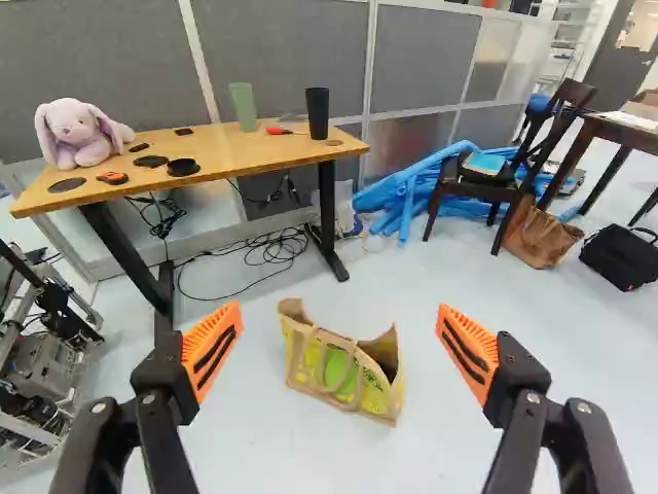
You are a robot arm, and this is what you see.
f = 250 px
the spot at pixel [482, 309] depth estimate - 1.2 m.
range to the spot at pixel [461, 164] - 1.4 m.
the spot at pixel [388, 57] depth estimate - 1.5 m.
